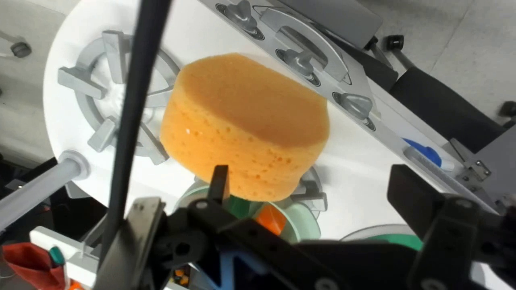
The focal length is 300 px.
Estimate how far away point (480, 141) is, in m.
0.647
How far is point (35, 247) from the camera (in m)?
1.023
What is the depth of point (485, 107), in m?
1.072
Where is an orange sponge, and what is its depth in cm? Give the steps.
Location: (242, 121)
Opposite edges: (172, 92), (314, 163)
Apparent size = √((314 − 172)² + (163 − 92)²) = 159 px
True size ≈ 10.9 cm
Depth = focal length × true size ÷ apparent size = 300 × 10.9 ÷ 159 = 20.6 cm
